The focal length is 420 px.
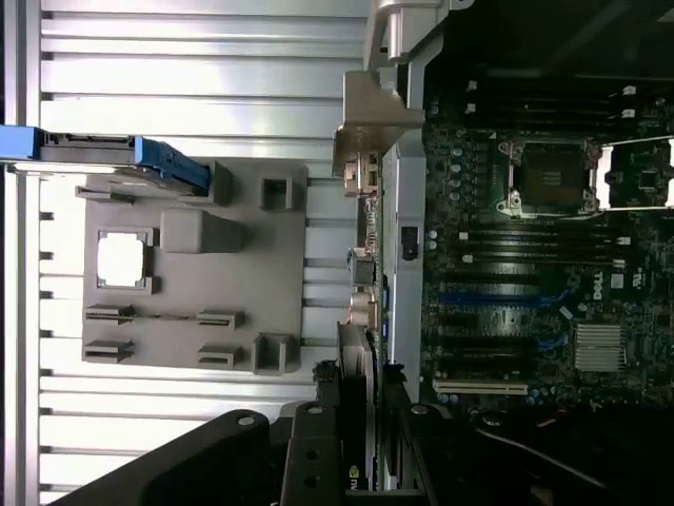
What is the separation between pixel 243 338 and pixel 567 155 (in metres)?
0.35

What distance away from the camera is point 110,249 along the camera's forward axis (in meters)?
0.39

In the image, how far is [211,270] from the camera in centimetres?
40.7

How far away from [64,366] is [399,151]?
1.325ft

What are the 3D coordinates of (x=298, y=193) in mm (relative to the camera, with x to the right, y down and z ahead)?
(-36, -63, 405)

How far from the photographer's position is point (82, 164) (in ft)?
0.85

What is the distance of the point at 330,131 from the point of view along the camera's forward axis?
1.335ft

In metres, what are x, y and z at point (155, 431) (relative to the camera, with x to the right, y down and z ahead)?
(-0.184, 0.177, 0.419)

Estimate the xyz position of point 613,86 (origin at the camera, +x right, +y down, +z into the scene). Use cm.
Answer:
(25.8, -15.9, 38.1)

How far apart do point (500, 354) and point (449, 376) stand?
5.3cm

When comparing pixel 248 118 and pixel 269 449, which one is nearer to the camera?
pixel 269 449

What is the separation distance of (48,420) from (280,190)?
1.114 feet

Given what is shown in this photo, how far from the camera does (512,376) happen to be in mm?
393

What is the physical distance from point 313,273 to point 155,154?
0.20 metres

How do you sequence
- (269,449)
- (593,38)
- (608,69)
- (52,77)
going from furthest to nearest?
(52,77) → (608,69) → (593,38) → (269,449)

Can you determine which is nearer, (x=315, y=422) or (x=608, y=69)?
(x=315, y=422)

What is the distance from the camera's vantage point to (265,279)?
407mm

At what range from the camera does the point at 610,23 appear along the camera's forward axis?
29.1 centimetres

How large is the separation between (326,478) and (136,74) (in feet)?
1.48

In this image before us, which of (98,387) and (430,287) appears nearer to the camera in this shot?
(430,287)

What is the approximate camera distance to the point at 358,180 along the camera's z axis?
148mm

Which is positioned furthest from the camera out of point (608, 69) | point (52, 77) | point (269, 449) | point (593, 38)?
point (52, 77)

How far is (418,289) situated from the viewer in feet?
0.80
